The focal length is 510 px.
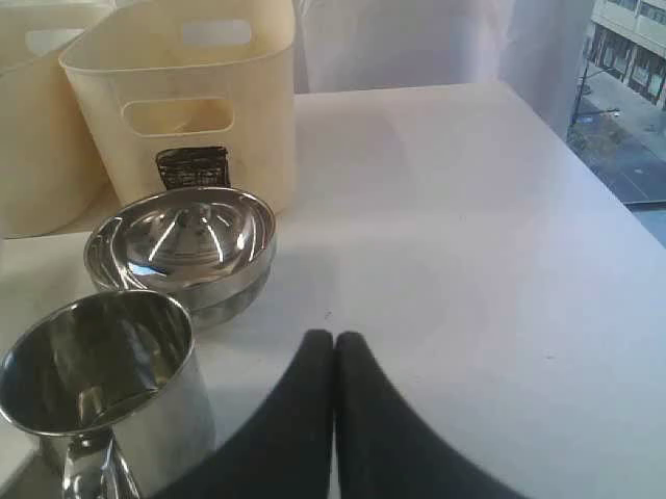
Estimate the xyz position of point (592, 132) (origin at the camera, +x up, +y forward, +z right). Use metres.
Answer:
(0.406, 2.254, 1.137)

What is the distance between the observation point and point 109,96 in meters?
0.38

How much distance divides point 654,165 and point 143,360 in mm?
2196

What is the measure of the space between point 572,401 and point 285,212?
0.859 ft

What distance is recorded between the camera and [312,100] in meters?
0.66

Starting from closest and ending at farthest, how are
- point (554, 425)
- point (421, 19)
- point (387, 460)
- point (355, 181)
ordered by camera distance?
1. point (387, 460)
2. point (554, 425)
3. point (355, 181)
4. point (421, 19)

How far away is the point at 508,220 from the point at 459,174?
8.4 cm

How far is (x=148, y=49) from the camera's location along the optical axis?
51.6 cm

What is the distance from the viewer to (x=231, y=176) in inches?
16.54

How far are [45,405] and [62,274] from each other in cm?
15.9

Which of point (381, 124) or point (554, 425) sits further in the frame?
point (381, 124)

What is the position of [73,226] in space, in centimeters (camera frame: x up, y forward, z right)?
(-0.1, 45.3, -22.6)

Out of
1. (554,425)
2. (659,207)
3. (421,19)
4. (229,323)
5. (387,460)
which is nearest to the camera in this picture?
(387,460)

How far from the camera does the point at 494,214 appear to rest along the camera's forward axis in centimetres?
42.8

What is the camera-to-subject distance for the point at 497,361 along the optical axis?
30.5 cm

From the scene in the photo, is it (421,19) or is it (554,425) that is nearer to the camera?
(554,425)

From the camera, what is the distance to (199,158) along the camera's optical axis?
406 millimetres

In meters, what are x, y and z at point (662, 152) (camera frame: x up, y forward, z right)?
(0.293, 2.072, 1.324)

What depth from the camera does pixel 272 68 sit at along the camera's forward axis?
38.2cm

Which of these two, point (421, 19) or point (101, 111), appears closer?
point (101, 111)

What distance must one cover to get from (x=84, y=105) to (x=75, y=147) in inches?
2.68

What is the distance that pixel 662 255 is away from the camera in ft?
1.23

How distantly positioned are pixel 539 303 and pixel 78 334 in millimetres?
279
